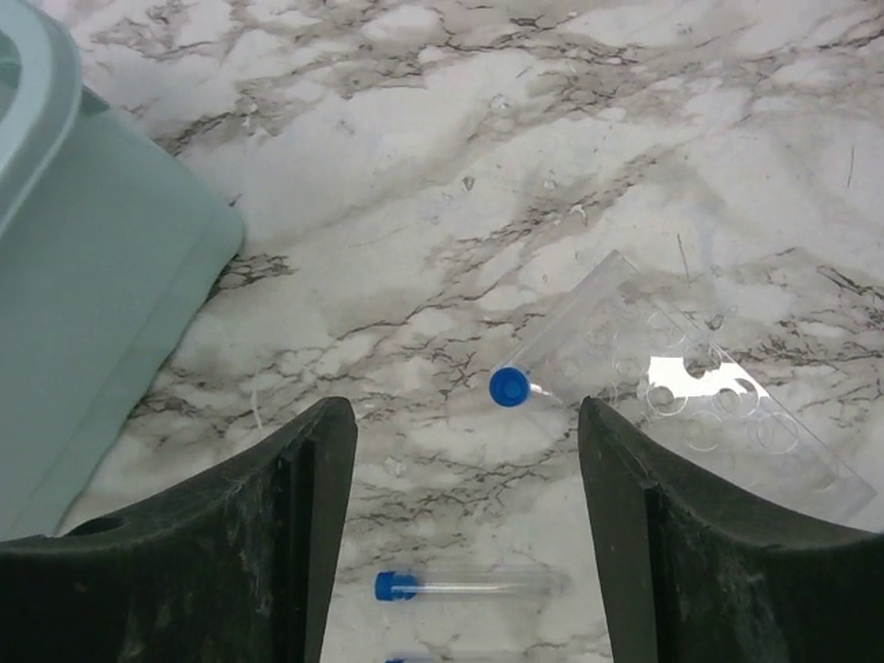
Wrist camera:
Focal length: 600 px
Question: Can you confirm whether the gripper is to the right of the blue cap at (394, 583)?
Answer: Yes.

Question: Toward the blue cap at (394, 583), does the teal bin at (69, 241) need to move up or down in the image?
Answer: Down.

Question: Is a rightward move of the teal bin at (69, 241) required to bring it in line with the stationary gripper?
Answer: Yes.

